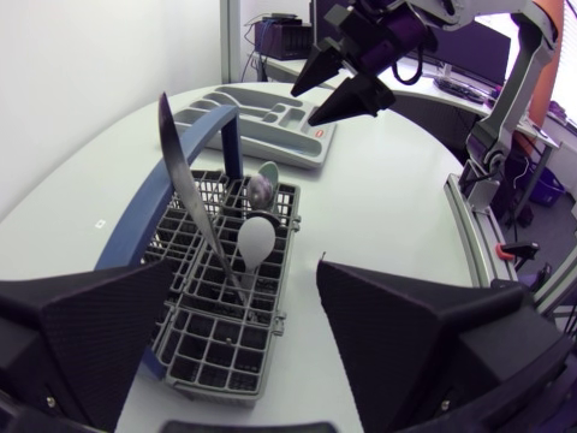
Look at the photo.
Question: Of the two, the silver spoon at pixel (262, 189) and the blue handle at pixel (140, 205), which one is farther back?
Answer: The silver spoon, I'd say.

Question: Find the depth of the pale spoon at pixel (257, 238).
Answer: Roughly 19.7 centimetres from the viewpoint.

Question: Check if the spot at pixel (143, 327) is closer to camera than the spot at pixel (107, 53). Answer yes or no.
Answer: Yes.

Question: Could you estimate how far the spot at pixel (96, 230) is from the camera?
Answer: 36.3 centimetres.

Question: The spot at pixel (76, 248) nearer to the lens than the spot at pixel (58, 367)? Answer yes or no.
Answer: No.

Question: Depth to the spot at pixel (29, 248), please.
Answer: 30.5 centimetres from the camera.

